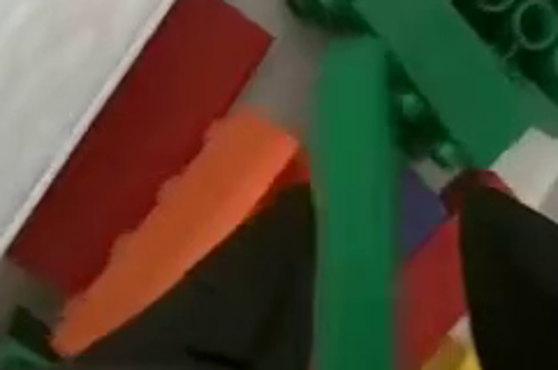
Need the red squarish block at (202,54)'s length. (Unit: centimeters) It measures roughly 7.5 cm.
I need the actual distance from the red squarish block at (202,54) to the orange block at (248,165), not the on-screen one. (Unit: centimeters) About 3.2 cm.
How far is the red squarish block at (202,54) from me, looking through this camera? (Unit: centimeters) It's roughly 17.6 cm from the lens.
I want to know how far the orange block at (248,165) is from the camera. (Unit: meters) About 0.159 m from the camera.
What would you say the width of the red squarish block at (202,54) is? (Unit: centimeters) I'd estimate 2.2 cm.
